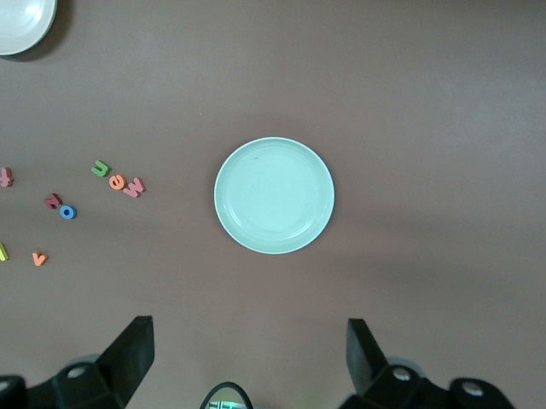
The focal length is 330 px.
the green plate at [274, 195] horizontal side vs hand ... right
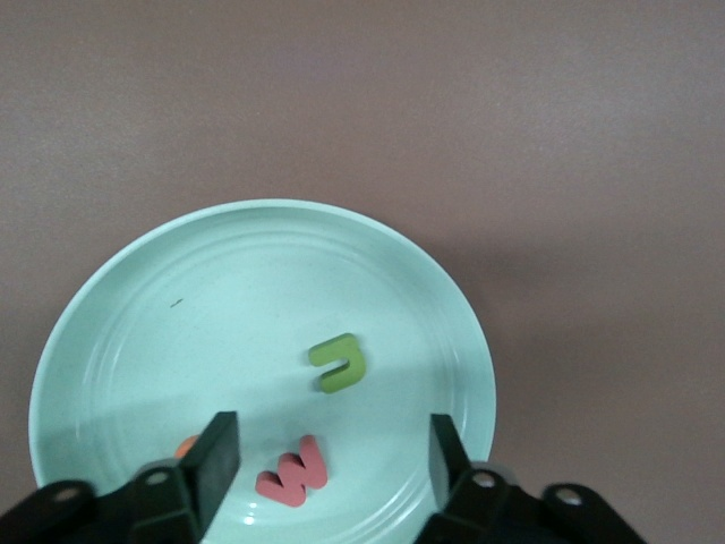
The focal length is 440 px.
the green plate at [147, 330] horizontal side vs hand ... left
